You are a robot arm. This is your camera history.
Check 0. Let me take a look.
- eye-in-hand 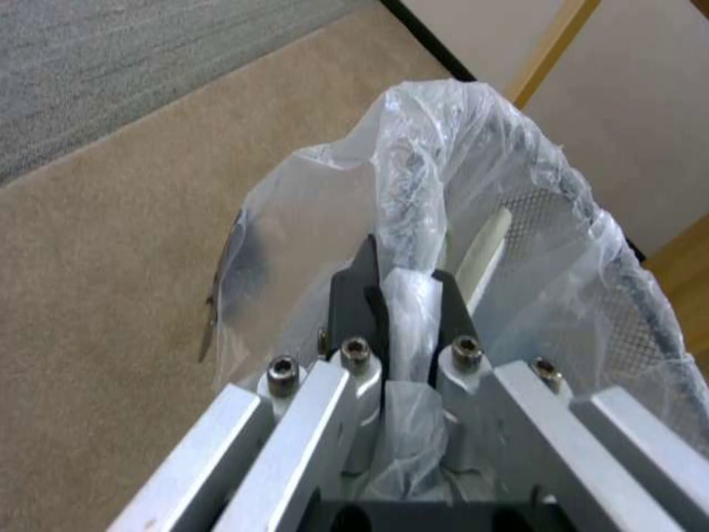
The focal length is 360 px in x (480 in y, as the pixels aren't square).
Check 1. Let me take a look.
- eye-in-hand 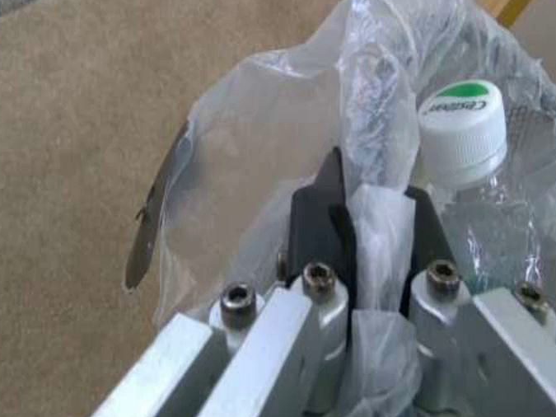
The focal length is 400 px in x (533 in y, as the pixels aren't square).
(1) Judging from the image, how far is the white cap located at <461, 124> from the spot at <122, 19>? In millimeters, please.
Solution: about 597 mm
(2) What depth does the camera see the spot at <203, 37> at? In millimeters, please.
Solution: about 671 mm
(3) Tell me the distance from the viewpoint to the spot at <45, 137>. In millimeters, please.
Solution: about 496 mm
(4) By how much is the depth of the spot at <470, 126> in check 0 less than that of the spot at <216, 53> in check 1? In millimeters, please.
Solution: 504 mm
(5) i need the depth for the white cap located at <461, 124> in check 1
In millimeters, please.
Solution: about 141 mm
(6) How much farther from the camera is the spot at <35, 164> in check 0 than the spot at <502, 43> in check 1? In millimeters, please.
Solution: 326 mm
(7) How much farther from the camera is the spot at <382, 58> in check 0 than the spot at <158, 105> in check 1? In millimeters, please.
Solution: 589 mm
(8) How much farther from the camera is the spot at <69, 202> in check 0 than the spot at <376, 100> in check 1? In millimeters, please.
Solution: 371 mm
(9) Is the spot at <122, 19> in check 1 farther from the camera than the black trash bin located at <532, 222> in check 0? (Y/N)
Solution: Y
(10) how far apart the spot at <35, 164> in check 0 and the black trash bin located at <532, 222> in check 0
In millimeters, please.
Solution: about 624 mm
